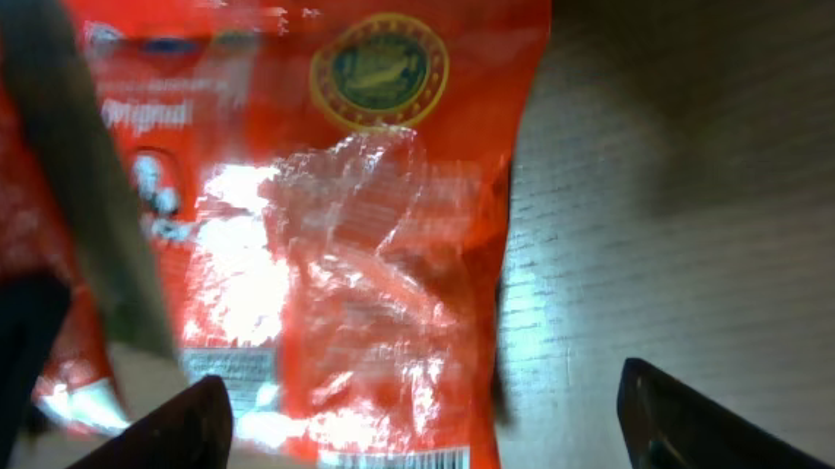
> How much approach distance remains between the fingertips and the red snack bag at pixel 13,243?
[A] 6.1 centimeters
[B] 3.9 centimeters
A
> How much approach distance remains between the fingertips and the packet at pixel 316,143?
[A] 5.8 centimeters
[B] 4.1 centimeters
B
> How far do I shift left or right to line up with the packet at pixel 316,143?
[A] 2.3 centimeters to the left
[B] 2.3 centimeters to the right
A
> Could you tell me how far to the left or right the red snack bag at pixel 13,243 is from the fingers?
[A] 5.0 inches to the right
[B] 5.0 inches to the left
B
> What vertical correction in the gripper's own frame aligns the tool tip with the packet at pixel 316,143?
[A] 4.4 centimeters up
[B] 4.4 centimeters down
A
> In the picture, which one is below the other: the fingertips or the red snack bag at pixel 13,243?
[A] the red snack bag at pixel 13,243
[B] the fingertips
B
